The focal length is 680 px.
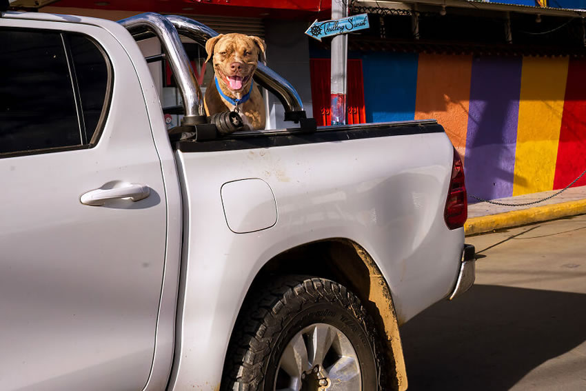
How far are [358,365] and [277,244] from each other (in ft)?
2.29

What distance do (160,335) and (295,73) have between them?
7.84 m

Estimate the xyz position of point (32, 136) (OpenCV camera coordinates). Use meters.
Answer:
(-0.85, -0.19, 2.23)

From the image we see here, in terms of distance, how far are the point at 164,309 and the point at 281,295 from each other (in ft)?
1.72

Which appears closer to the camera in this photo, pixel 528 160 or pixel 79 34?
pixel 79 34

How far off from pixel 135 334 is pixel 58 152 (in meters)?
0.67

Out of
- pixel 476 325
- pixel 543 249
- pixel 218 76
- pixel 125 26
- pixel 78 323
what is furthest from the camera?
pixel 543 249

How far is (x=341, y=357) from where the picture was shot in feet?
9.60

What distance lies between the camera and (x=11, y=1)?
25.6 ft

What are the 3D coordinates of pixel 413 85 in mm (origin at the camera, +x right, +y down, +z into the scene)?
(2046, -1864, 11578)

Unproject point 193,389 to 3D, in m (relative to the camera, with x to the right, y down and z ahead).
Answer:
(-0.36, 0.70, 2.46)

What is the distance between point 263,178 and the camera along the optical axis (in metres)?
2.67

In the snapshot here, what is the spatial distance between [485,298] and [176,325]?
162 inches

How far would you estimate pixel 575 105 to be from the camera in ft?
46.7

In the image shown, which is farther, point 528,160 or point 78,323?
point 528,160

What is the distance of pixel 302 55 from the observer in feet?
32.6

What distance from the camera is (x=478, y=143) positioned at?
1259 cm

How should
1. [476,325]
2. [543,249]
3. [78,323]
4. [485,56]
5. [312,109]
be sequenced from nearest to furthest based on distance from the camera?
[78,323]
[476,325]
[543,249]
[312,109]
[485,56]

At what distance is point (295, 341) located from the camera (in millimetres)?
2744

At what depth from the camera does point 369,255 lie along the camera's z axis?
119 inches

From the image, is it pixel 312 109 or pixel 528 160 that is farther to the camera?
pixel 528 160

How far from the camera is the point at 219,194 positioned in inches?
99.5

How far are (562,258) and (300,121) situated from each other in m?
5.50
